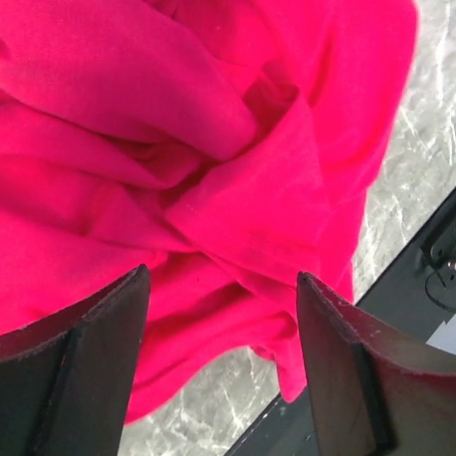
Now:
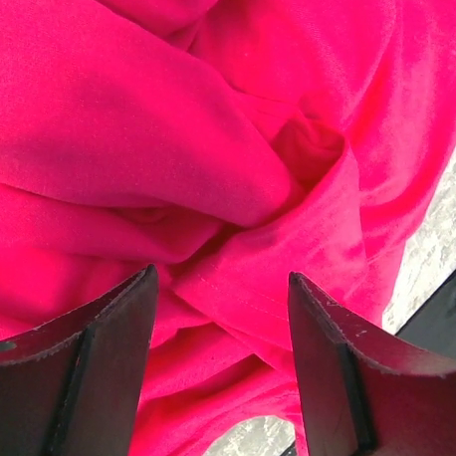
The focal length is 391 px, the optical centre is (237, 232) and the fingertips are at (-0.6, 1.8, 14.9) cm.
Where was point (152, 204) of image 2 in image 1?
[147, 138]
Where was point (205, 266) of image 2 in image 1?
[190, 197]
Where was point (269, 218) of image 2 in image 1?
[239, 153]
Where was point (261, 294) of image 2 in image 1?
[240, 228]
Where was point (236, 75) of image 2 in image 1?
[210, 42]
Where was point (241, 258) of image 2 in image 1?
[219, 190]
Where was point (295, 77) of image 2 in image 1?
[257, 44]
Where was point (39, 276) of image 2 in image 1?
[57, 189]
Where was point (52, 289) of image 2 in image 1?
[67, 200]
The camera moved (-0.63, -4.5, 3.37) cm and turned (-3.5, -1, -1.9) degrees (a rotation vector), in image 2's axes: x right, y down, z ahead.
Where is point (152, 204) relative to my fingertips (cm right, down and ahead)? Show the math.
Same point in image 1: (147, 138)
Lens distortion: small
Without the rotation = (147, 138) rotated by (3.5, 1, 1.9) degrees = (156, 110)
Disparity in y = 110 - 204 = -94 px
Pixels from centre = 110 - 232 = -122 px
Depth = (focal length * move down - pixels from centre * move ahead) / disparity = (391 * (-4.5) - (-122) * 3.37) / (-94) = (-1759.5 - (-411.14)) / (-94) = -1348.36 / (-94) = 14.3 cm
Right of the camera = (x - centre x) * depth / focal length = (152 - 237) * 14.3 / 391 = -3.1 cm
Down from the camera = (y - centre y) * depth / focal length = (204 - 232) * 14.3 / 391 = -1.0 cm
From the fingertips = (right, down, depth) - fingertips = (-3.1, -1.0, 14.3) - (-0.6, 1.8, 14.9) = (-2.5, -2.8, -0.6) cm
Between the fingers? no
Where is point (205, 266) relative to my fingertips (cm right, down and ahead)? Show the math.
Same point in image 1: (190, 197)
Lens distortion: small
Without the rotation = (190, 197) rotated by (3.5, 1, 1.9) degrees = (198, 171)
Disparity in y = 171 - 266 = -95 px
Pixels from centre = 171 - 232 = -61 px
Depth = (focal length * move down - pixels from centre * move ahead) / disparity = (391 * (-4.5) - (-61) * 3.37) / (-95) = (-1759.5 - (-205.57)) / (-95) = -1553.93 / (-95) = 16.4 cm
Right of the camera = (x - centre x) * depth / focal length = (205 - 237) * 16.4 / 391 = -1.3 cm
Down from the camera = (y - centre y) * depth / focal length = (266 - 232) * 16.4 / 391 = 1.4 cm
From the fingertips = (right, down, depth) - fingertips = (-1.3, 1.4, 16.4) - (-0.6, 1.8, 14.9) = (-0.7, -0.4, 1.5) cm
Between the fingers? maybe
